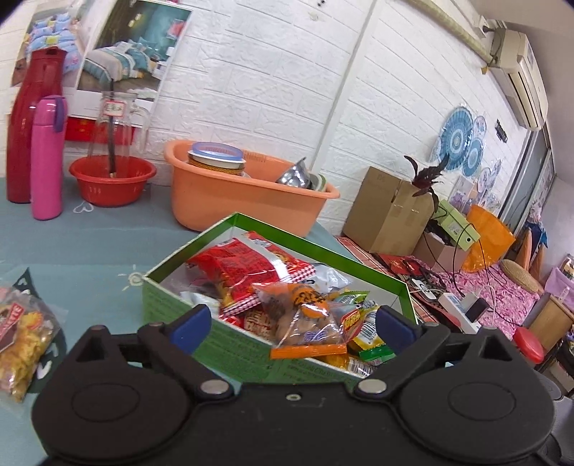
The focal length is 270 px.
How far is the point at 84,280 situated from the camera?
24.2cm

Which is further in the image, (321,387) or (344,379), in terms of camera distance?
(344,379)

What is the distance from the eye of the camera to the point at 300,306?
193mm

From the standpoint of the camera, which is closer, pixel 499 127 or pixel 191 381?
pixel 191 381

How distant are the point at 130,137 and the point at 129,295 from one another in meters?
0.36

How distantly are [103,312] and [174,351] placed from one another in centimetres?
22.4

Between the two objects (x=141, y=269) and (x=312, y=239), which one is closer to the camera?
(x=141, y=269)

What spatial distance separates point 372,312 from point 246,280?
0.488ft

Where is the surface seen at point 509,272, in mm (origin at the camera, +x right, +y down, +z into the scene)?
(1439, 183, 1345)

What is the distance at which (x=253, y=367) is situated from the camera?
0.680 feet

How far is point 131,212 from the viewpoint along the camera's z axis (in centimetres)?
41.0

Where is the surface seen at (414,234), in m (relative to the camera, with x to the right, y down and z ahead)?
(0.421, -0.038, 0.864)

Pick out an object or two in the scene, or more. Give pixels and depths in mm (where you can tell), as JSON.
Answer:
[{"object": "orange basin", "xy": [244, 194], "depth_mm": 401}, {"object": "glass jug", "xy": [122, 132]}, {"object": "yellow snack bag", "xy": [22, 337]}, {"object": "pink bottle", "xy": [47, 158]}, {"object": "cardboard box", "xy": [390, 212], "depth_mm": 756}, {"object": "green box", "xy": [230, 344], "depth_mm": 201}]

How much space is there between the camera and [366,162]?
0.81 m

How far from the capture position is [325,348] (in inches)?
7.83

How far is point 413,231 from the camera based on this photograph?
2.795 ft

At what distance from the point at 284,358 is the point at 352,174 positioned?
2.389 feet

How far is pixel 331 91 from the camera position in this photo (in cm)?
62.5
